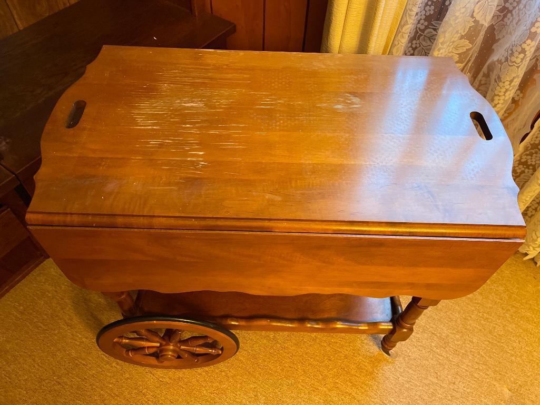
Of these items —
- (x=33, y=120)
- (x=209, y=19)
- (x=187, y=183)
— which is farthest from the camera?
(x=209, y=19)

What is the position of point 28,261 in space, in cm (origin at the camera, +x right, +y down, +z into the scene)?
(-79, 19, 133)

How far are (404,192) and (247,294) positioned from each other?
57 cm

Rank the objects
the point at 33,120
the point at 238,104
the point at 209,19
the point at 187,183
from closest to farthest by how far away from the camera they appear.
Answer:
1. the point at 187,183
2. the point at 238,104
3. the point at 33,120
4. the point at 209,19

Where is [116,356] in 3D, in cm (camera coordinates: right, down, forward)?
(-41, 41, 109)

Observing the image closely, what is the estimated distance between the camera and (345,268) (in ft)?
2.56

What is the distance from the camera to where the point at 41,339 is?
48.5 inches

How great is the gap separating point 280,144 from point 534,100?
0.81 metres

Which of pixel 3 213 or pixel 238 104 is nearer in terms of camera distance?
pixel 238 104

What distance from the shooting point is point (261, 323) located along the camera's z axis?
1.07 meters

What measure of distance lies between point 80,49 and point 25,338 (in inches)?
36.1

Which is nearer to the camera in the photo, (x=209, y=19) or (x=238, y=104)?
(x=238, y=104)

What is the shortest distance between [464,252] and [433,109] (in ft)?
1.08

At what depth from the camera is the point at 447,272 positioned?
78cm

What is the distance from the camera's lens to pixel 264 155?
0.80m

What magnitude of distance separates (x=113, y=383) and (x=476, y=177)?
1.08m

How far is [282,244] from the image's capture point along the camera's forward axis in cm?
73

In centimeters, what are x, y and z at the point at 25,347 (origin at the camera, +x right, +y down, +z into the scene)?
(-72, 43, 121)

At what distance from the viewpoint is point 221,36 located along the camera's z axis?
1369 mm

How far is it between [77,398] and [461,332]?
1154mm

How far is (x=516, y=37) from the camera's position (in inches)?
41.6

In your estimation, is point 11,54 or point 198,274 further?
point 11,54

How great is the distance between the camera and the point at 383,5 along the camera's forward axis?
42.8 inches
